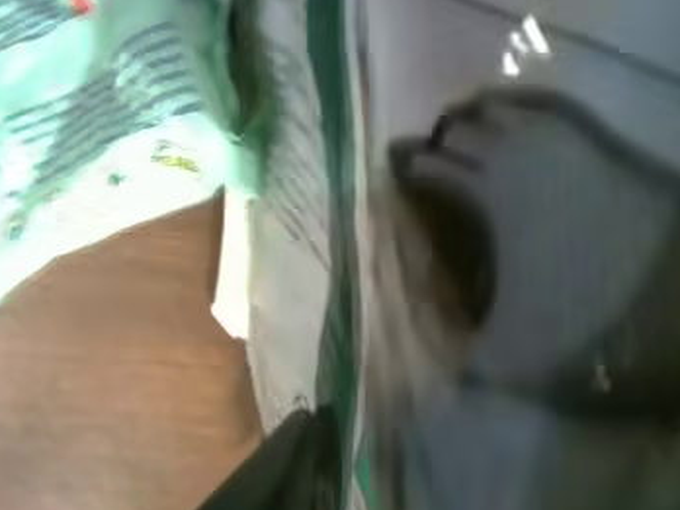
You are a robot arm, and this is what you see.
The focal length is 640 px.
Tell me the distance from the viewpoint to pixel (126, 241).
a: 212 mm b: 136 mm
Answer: a
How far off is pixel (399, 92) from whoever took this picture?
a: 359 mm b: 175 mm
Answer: b
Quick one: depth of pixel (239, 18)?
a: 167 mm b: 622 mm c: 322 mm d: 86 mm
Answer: a
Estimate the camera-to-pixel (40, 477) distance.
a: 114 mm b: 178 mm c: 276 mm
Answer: c
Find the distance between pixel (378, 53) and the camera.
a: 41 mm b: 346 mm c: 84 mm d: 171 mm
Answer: d
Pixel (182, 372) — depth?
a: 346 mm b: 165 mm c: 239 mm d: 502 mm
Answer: c
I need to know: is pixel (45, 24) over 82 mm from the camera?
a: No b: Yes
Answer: b
